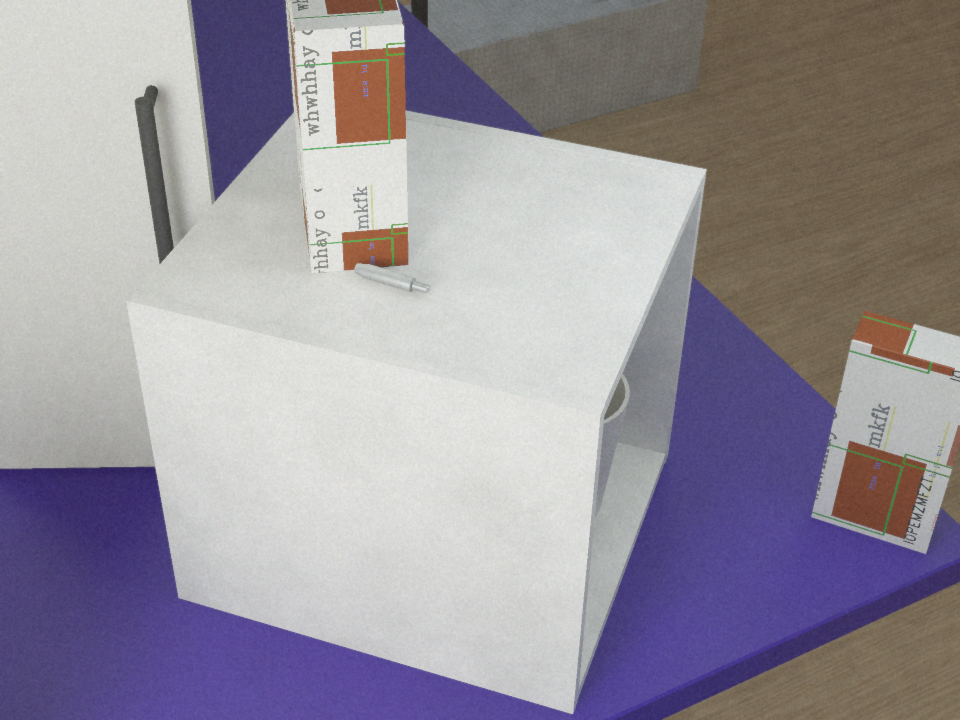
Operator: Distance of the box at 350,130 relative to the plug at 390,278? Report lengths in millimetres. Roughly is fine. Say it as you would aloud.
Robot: Ninety-six millimetres.
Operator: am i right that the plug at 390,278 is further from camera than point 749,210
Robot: Nope.
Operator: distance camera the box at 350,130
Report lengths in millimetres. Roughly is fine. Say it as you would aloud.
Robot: Eight hundred thirty-nine millimetres.
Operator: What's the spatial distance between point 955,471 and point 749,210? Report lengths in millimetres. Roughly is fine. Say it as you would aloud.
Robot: Eight hundred nineteen millimetres.
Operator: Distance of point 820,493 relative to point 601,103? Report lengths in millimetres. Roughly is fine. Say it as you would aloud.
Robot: Two thousand three hundred sixty-five millimetres.
